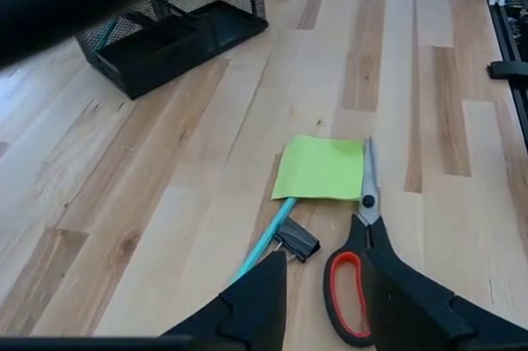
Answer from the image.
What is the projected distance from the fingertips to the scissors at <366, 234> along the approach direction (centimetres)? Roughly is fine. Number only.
17
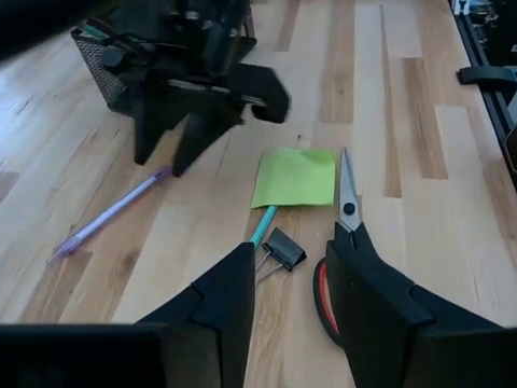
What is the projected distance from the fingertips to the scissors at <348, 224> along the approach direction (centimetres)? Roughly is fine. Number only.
18
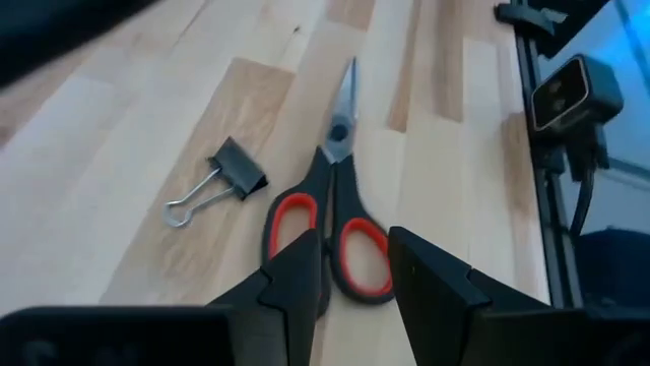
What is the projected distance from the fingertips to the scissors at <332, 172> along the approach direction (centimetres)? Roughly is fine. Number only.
10
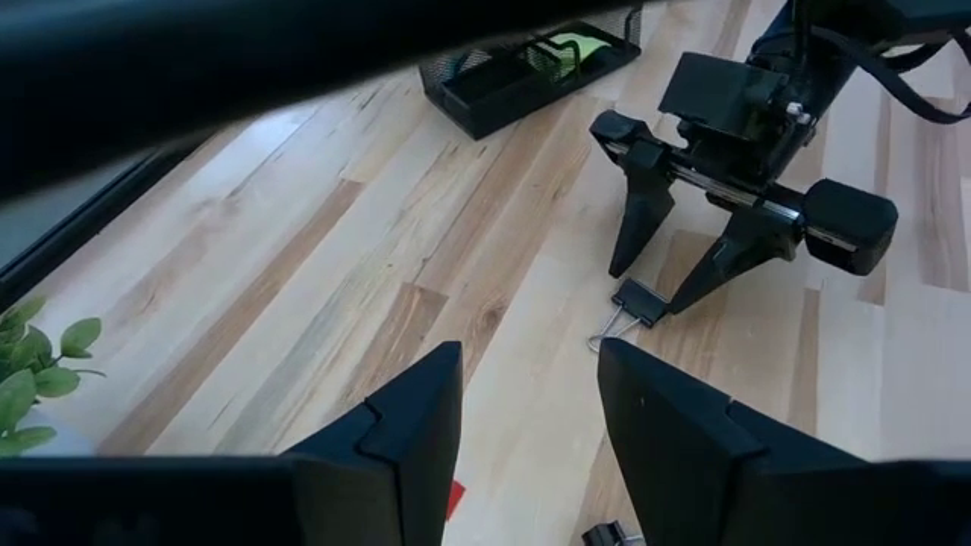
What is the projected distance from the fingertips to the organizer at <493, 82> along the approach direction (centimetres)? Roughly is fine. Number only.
43
